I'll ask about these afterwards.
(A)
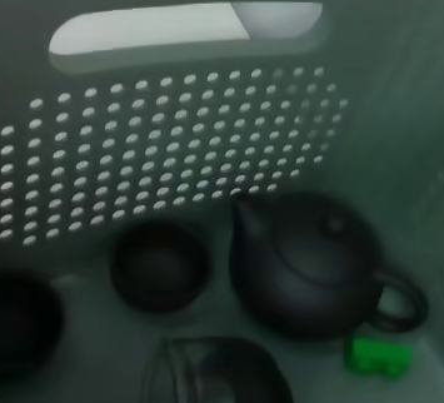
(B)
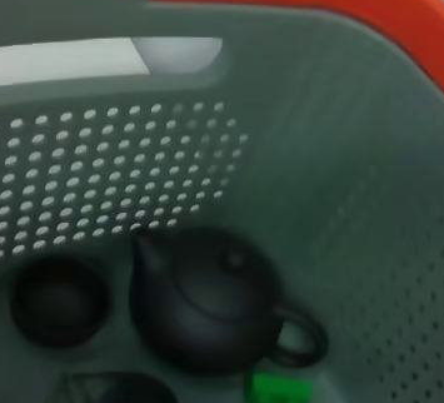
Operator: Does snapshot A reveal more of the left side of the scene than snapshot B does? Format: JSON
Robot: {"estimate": "yes"}
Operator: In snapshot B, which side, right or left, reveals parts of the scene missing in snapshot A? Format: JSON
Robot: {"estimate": "right"}
